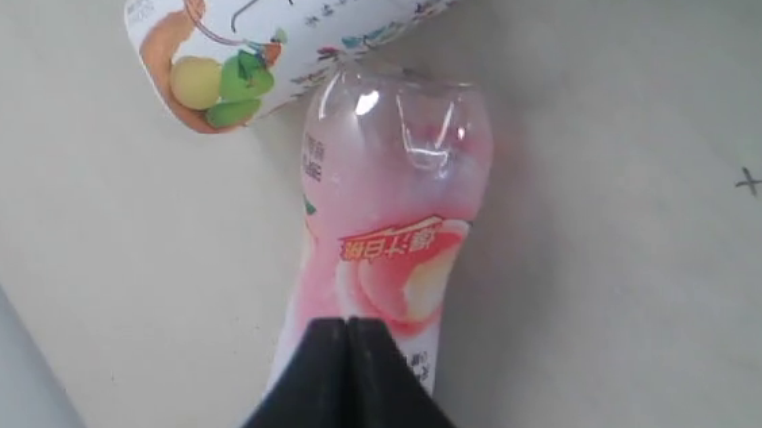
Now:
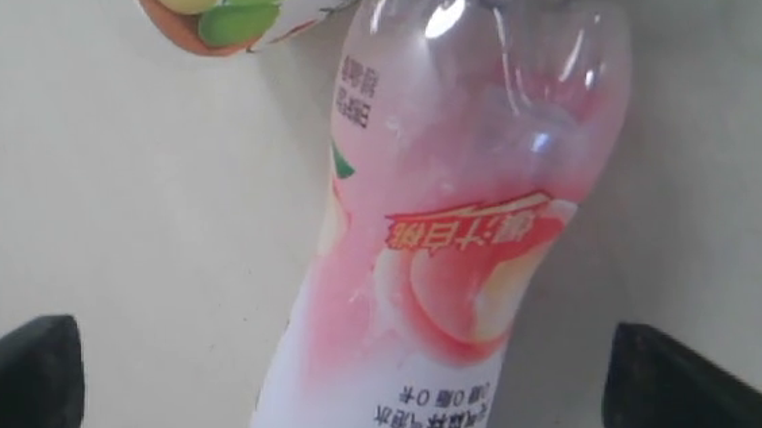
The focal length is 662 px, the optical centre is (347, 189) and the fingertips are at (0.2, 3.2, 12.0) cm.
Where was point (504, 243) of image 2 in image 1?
[417, 251]
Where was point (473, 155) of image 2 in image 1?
[388, 194]
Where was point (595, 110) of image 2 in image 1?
[467, 156]
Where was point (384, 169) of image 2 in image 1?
[333, 208]
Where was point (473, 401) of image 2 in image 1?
[415, 364]
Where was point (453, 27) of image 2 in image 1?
[373, 107]
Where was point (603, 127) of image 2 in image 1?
[476, 168]
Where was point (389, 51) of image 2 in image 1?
[332, 128]
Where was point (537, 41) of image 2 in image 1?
[422, 115]
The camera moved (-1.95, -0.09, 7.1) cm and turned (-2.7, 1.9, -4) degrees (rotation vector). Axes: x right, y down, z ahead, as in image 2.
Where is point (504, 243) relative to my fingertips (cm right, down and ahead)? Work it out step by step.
Same point in image 1: (417, 251)
Lens distortion: small
Corrected for the turn = (417, 251) rotated by (2.7, -1.9, 4) degrees = (391, 223)
Parallax in x = 391 - 504 = -113 px
Pixels from centre = 391 - 347 = 44 px
Depth = (focal length * move right - pixels from centre * move ahead) / parallax = (662 * (-1.95) - 44 * 7.1) / (-113) = (-1290.9 - 312.4) / (-113) = -1603.3 / (-113) = 14.2 cm
Right of the camera = (x - centre x) * depth / focal length = (504 - 347) * 14.2 / 662 = 3.4 cm
Down from the camera = (y - centre y) * depth / focal length = (243 - 189) * 14.2 / 662 = 1.2 cm
From the fingertips = (right, down, depth) - fingertips = (3.4, 1.2, 14.2) - (0.2, 3.2, 12.0) = (3.2, -2.0, 2.2) cm
Between the fingers? no
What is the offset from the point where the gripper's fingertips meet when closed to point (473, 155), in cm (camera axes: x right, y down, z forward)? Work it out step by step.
Same point in image 1: (388, 194)
Lens distortion: small
Corrected for the turn = (388, 194) rotated by (2.7, -1.9, 4) degrees = (367, 165)
Parallax in x = 367 - 473 = -106 px
Pixels from centre = 367 - 347 = 20 px
Depth = (focal length * move right - pixels from centre * move ahead) / parallax = (662 * (-1.95) - 20 * 7.1) / (-106) = (-1290.9 - 142) / (-106) = -1432.9 / (-106) = 13.5 cm
Right of the camera = (x - centre x) * depth / focal length = (473 - 347) * 13.5 / 662 = 2.6 cm
Down from the camera = (y - centre y) * depth / focal length = (155 - 189) * 13.5 / 662 = -0.7 cm
From the fingertips = (right, down, depth) - fingertips = (2.6, -0.7, 13.5) - (0.2, 3.2, 12.0) = (2.4, -3.9, 1.5) cm
Between the fingers? no
